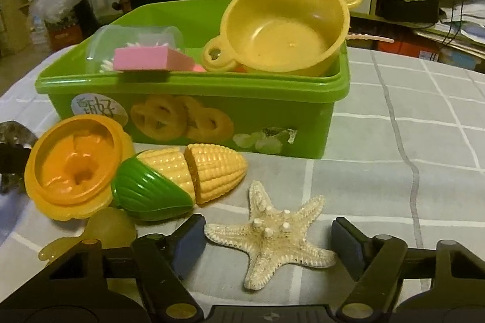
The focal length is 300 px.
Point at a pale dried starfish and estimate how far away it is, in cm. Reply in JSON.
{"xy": [272, 243], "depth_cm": 14.9}
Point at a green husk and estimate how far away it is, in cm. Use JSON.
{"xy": [150, 192], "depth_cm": 14.6}
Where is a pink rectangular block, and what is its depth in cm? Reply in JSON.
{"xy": [143, 58], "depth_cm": 15.6}
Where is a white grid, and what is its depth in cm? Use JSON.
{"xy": [451, 132], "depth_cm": 22.9}
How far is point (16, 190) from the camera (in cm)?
18.2
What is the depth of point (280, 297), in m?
0.13
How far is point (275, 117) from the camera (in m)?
0.18
